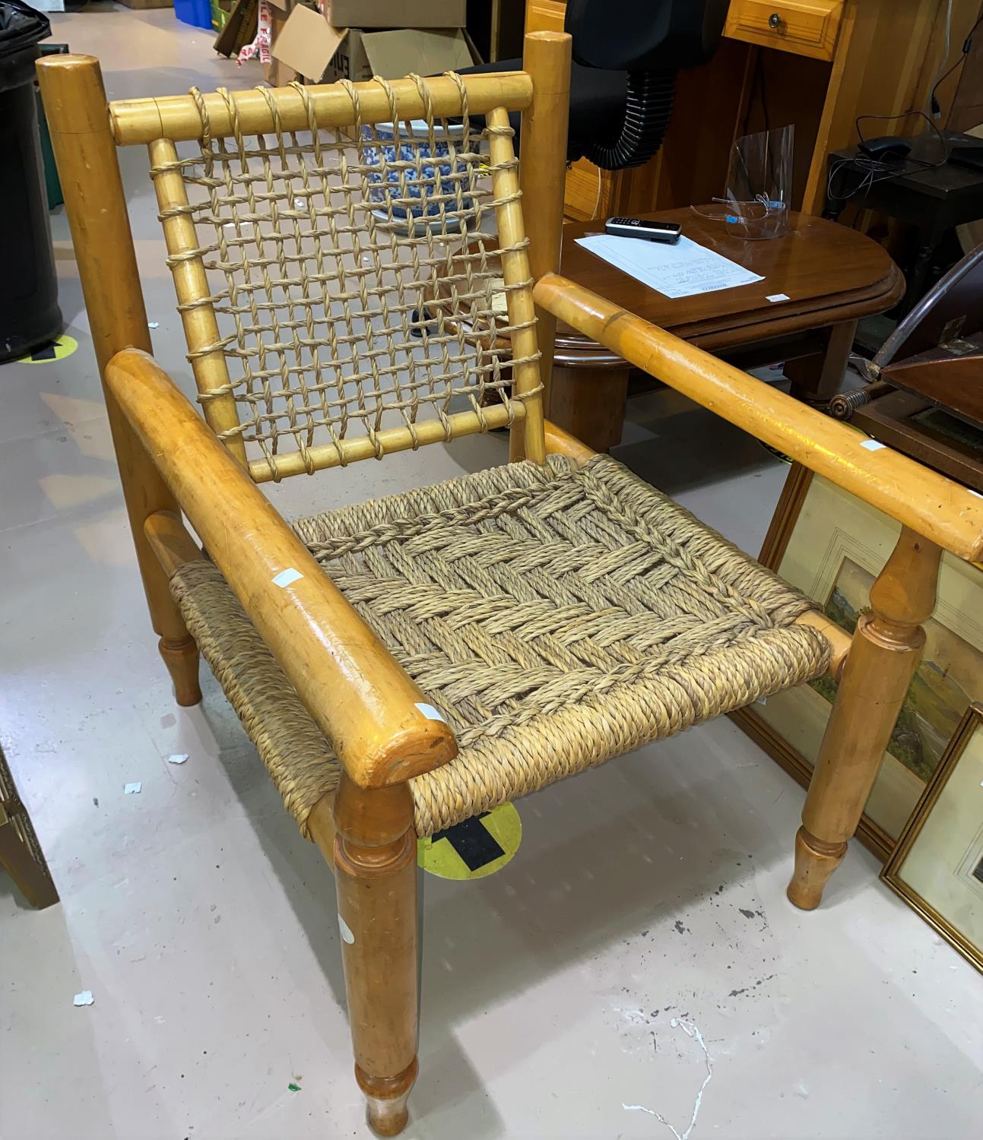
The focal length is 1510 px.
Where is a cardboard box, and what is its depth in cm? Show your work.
Location: (369, 50)
Edge pixels: (273, 48), (478, 57)
Size in pixels = sqrt((478 - 273)^2 + (57 - 48)^2) = 205 px
True size ≈ 43.5 cm
Distance from the camera = focal length * true size / size in pixels = 1510 * 43.5 / 205 = 320.4 cm
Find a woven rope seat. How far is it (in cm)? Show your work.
Location: (524, 628)
Edge pixels: (204, 651), (807, 606)
Size in pixels = sqrt((807 - 204)^2 + (651 - 606)^2) = 605 px
True size ≈ 55.1 cm
Distance from the camera = focal length * true size / size in pixels = 1510 * 55.1 / 605 = 137.5 cm
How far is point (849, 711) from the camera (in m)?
1.362
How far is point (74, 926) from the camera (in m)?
1.465
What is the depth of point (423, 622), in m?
1.376
